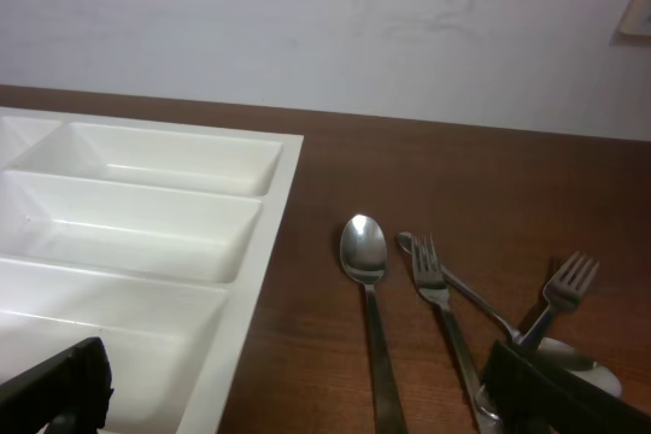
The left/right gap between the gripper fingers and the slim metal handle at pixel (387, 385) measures 5.9 centimeters right.
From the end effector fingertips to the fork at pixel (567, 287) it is 32.4 centimeters.
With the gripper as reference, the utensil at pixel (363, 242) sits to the right.
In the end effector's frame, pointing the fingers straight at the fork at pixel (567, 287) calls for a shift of 22.5 centimeters right and 11.8 centimeters down.
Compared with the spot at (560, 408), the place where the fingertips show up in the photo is higher.
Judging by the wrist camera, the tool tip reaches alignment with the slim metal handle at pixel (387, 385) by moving down.
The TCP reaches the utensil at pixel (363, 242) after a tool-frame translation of 5.5 centimeters right, 8.7 centimeters down and 22.0 centimeters forward.
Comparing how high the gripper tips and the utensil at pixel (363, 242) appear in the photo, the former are lower.
